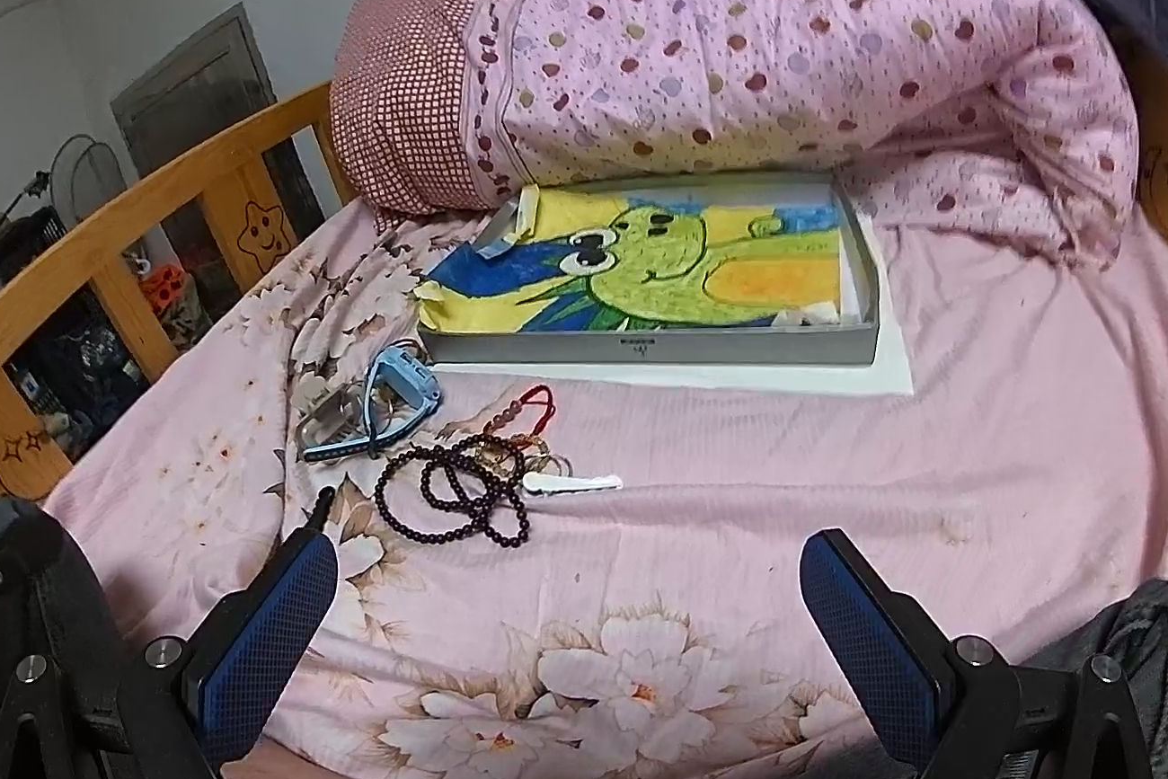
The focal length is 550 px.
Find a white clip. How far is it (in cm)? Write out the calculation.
Location: (535, 485)
Edges: (522, 483), (622, 483)
Size in pixels = 622 - 522 = 100 px
Physical size ≈ 5.8 cm
Distance = focal length × physical size / size in pixels = 550 × 5.8 / 100 = 31.9 cm
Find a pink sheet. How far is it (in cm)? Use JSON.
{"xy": [570, 708], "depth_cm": 20.8}
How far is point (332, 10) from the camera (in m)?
1.089
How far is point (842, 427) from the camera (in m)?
0.296
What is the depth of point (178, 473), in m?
0.390
